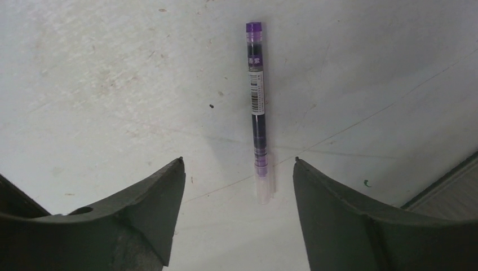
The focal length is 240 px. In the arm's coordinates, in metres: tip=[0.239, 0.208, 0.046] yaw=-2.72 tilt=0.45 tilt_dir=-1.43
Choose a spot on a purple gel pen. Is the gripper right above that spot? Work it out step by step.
Purple gel pen: at (253, 26)
Spot straight below the gripper: (232, 135)
Offset right in the image ~ 0.012 m
Offset up in the image ~ 0.076 m
Image right, in the arm's axes = (cos(yaw), sin(yaw)) = (cos(-2.72), sin(-2.72)) = (-0.912, -0.409)
Image up, in the arm's axes = (-sin(yaw), cos(yaw)) = (0.409, -0.912)
Move = offset right * image right + offset up * image up = 0.012 * (-0.912, -0.409) + 0.076 * (0.409, -0.912) = (0.020, -0.074) m
New position = tip + move = (0.239, 0.208) + (0.020, -0.074) = (0.259, 0.134) m
Distance to move = sqrt(0.020**2 + (-0.074)**2) = 0.077 m
Lined up (within 0.02 m)? 0.077 >= 0.02, so no
